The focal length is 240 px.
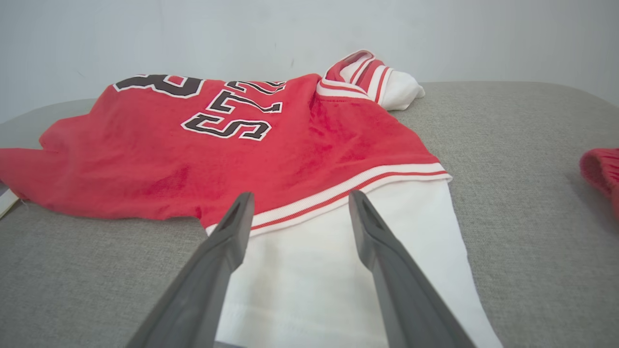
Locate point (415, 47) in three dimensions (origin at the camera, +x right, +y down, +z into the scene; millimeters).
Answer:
(207, -287, 460)

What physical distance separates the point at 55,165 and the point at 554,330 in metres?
0.35

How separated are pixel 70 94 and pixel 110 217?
0.76 meters

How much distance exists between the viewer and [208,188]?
168 millimetres

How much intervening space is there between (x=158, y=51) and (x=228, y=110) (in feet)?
1.61

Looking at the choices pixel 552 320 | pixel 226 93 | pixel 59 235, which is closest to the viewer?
pixel 552 320

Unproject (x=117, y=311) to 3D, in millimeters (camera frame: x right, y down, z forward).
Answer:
(-108, 67, 127)

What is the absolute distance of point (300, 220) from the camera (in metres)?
0.15

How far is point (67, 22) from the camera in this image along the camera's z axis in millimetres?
508

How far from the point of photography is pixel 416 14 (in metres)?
0.43

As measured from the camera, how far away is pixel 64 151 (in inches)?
7.65

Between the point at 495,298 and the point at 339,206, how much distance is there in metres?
0.10

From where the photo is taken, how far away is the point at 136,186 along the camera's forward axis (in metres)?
0.17

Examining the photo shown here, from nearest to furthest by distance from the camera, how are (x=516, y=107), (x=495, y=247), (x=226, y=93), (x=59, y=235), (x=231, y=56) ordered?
(x=495, y=247)
(x=59, y=235)
(x=226, y=93)
(x=516, y=107)
(x=231, y=56)

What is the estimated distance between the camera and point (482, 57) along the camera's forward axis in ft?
1.48

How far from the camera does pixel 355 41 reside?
0.47 meters

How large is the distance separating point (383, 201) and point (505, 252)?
0.237 feet

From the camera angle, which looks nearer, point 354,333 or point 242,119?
point 354,333

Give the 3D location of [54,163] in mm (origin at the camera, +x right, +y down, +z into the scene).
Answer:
(-219, -25, 191)

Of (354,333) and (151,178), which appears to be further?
(151,178)

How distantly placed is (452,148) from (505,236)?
8.8cm

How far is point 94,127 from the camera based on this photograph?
201mm

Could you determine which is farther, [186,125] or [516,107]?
[516,107]
